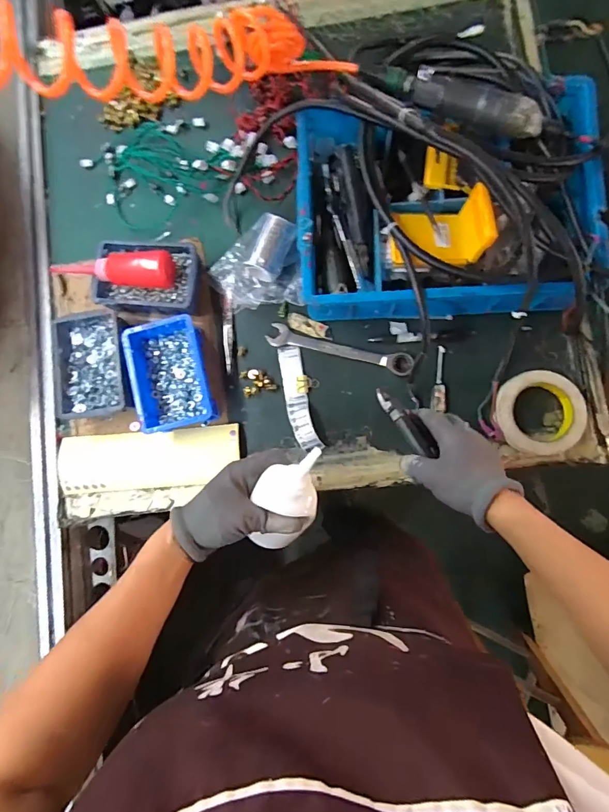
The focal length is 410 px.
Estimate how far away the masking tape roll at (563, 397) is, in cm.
54.3
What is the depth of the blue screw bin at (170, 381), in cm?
57.4
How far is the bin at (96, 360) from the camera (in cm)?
58.8
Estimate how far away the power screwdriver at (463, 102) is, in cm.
49.2
